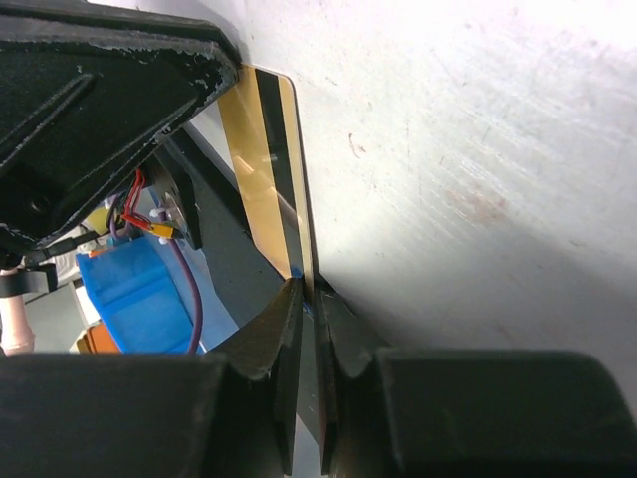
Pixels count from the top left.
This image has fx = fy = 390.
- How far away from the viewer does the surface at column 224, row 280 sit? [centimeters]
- About 27.1 centimeters from the camera.
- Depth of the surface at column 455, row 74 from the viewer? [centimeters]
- Close to 5.9 centimeters.
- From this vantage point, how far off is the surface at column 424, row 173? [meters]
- Close to 0.074 meters.
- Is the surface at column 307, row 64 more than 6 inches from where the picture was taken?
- No
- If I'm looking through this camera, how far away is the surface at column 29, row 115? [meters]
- Roughly 0.104 meters.
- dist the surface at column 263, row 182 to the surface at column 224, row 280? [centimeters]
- Approximately 14.7 centimeters.
